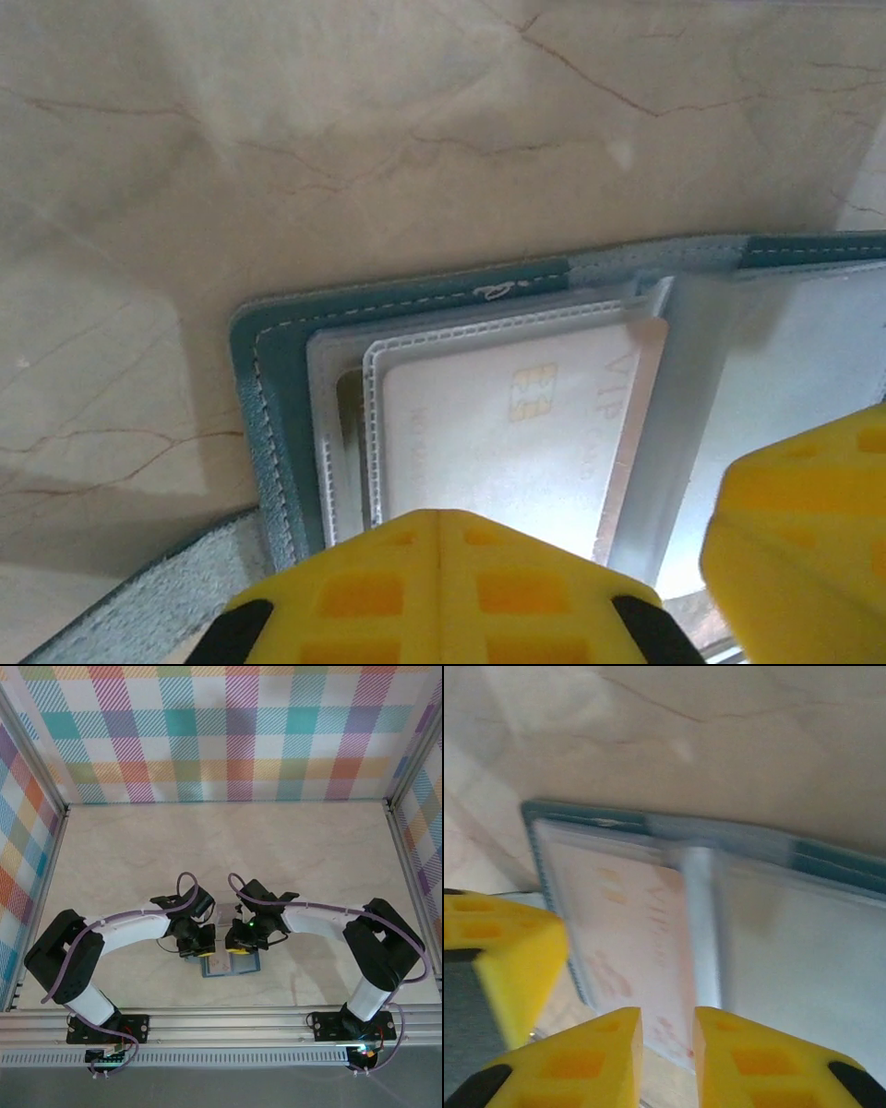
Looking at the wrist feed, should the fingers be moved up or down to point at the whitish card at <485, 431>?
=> up
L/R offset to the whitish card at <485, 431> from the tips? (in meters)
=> right: 0.008m
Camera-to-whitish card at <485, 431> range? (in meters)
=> 0.096m
